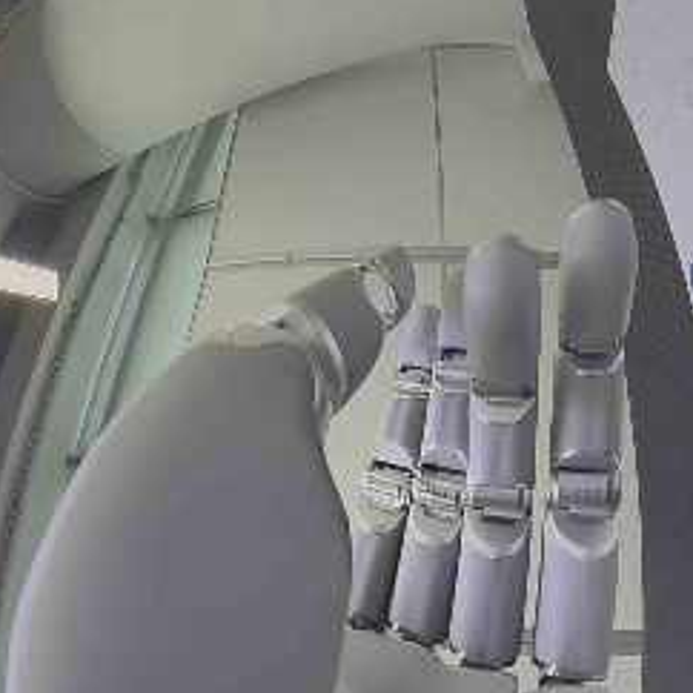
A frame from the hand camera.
Along the camera's viewing axis, the surface at x=190, y=52 is 3.9 feet out.
The surface at x=244, y=213 is farther from the camera than the surface at x=356, y=453 by 1.6 feet.
From the lens, the surface at x=104, y=199 is about 5.2 feet away.
The surface at x=133, y=239 has a depth from the camera of 6.1 feet.
The estimated depth of the surface at x=410, y=176 from the camera is 4.2 feet.
